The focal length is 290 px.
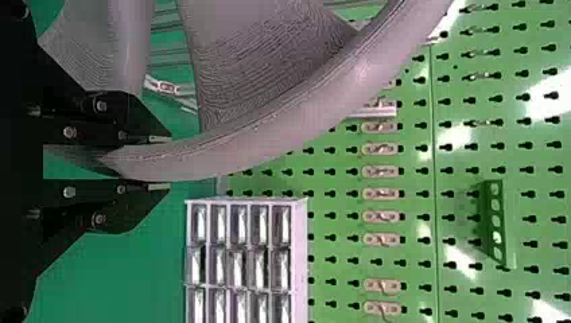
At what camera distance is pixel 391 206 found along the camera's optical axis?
2.094 ft

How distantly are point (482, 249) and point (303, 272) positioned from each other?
0.376 m

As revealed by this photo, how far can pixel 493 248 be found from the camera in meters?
0.589

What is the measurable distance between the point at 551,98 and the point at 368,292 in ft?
1.828

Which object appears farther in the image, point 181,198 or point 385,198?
point 385,198

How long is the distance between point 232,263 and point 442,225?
17.44 inches

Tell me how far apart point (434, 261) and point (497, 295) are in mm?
134

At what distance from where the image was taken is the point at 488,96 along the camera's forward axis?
1.976 ft

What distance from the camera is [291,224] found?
1.719 feet

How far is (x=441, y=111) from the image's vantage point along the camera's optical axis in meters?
0.622

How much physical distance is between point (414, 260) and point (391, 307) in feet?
0.378

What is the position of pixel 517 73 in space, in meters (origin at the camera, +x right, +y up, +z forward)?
(0.478, 0.189, 0.596)

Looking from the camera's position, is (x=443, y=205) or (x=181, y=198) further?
(x=443, y=205)

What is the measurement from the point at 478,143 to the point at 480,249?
22.2cm

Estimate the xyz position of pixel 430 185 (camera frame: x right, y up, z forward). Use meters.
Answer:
(0.308, -0.045, 0.623)

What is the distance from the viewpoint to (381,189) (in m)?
0.643

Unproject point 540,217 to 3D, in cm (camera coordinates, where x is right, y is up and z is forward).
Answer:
(51.1, -10.7, 57.8)

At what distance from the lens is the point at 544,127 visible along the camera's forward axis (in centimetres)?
57.9

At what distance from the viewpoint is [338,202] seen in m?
0.664

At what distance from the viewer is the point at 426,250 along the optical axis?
621 millimetres
